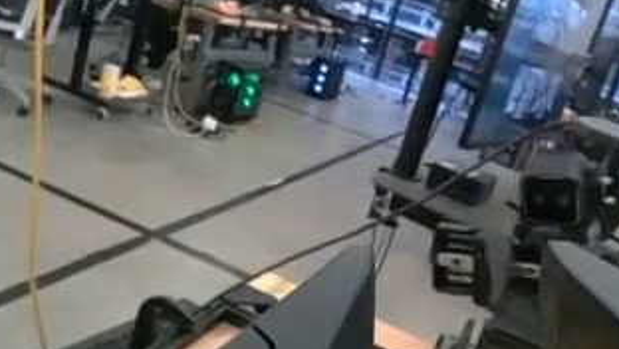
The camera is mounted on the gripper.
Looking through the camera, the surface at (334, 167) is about 15.6ft away.
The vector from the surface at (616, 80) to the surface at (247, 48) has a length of 9.8ft.
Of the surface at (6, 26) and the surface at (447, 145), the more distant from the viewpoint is the surface at (6, 26).
